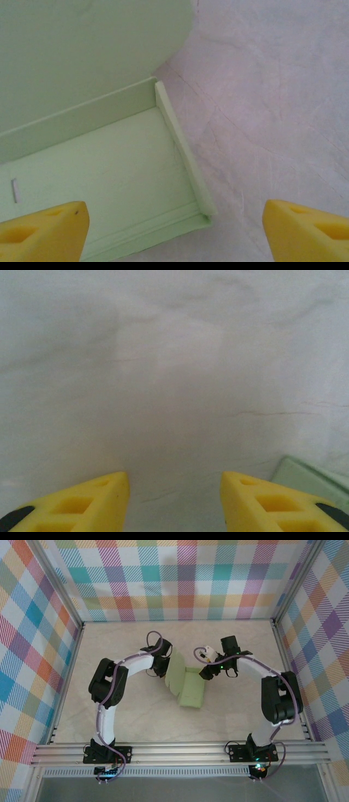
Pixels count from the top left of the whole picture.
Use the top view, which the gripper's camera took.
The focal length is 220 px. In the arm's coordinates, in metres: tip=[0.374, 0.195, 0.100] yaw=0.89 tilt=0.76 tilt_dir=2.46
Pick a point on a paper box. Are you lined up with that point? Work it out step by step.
Paper box: pixel (108, 163)
Spot straight below the gripper: (175, 206)
Gap right in the image ~ -0.056 m
Gap up in the image ~ 0.034 m
Image right, in the arm's axes = (cos(yaw), sin(yaw)) = (cos(0.89), sin(0.89)) = (0.629, 0.777)
Image up, in the arm's axes = (-sin(yaw), cos(yaw)) = (-0.777, 0.629)
Move = gap right * image right + gap up * image up = -0.056 * (0.629, 0.777) + 0.034 * (-0.777, 0.629) = (-0.062, -0.022) m
Goal = tip + move = (0.374, 0.195) + (-0.062, -0.022) = (0.312, 0.173) m
Length of the move = sqrt((-0.062)**2 + (-0.022)**2) = 0.066 m
Lined up (within 0.02 m)? 0.066 >= 0.02, so no
